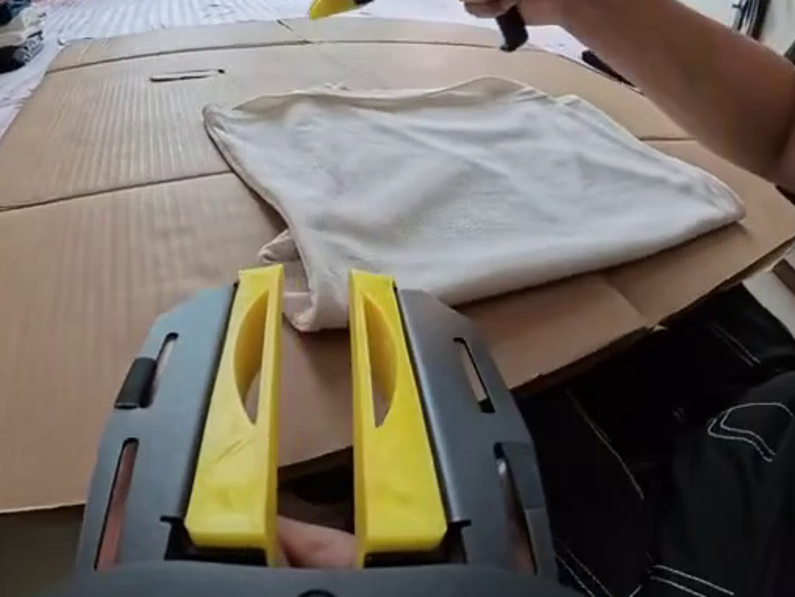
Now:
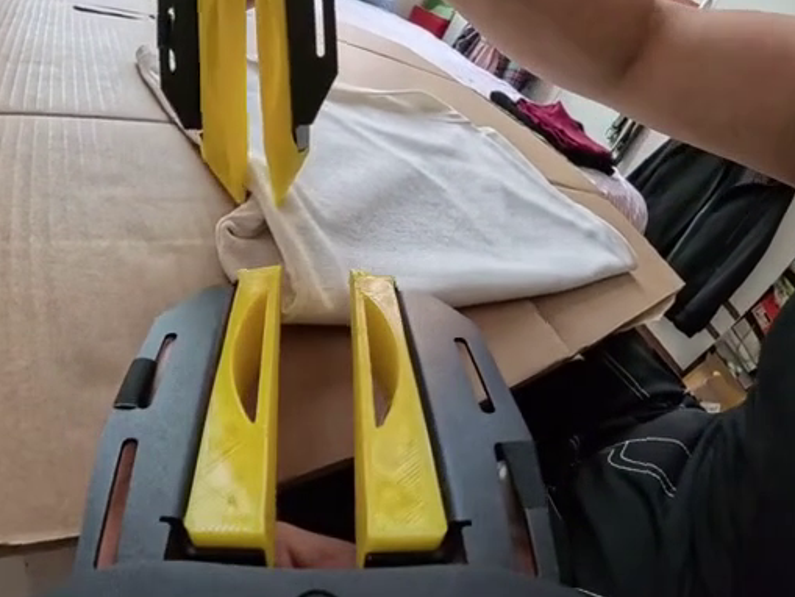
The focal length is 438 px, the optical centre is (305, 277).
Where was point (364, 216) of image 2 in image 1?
[407, 220]
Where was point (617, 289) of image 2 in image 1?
[719, 244]
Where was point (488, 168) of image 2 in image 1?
[563, 140]
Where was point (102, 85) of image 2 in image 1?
[174, 149]
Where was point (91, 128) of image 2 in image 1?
[165, 192]
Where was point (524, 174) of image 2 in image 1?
[607, 137]
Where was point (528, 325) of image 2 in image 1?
[597, 301]
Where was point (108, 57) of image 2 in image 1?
[180, 121]
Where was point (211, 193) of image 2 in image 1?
[265, 228]
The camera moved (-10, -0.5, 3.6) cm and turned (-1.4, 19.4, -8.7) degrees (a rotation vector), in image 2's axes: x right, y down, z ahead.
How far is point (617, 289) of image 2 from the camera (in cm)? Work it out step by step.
In image 1: (719, 244)
Lens distortion: too large to triangulate
Depth by eye ≈ 65.1 cm
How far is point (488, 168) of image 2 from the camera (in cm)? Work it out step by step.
In image 1: (563, 140)
Lens distortion: too large to triangulate
Depth by eye ≈ 78.1 cm
